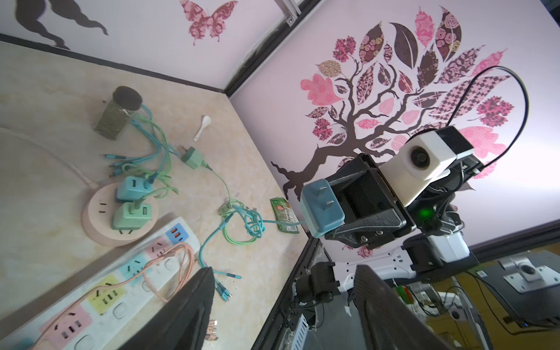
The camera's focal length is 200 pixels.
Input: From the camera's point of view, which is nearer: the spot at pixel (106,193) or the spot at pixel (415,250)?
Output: spot at pixel (106,193)
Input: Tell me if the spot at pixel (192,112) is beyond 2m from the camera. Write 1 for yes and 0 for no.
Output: 0
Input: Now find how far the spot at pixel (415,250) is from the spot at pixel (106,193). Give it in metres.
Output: 0.660
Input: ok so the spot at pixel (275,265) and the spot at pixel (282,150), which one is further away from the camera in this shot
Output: spot at pixel (282,150)
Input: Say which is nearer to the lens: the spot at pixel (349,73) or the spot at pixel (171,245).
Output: spot at pixel (171,245)
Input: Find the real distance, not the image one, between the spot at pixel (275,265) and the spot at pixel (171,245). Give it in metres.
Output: 0.331
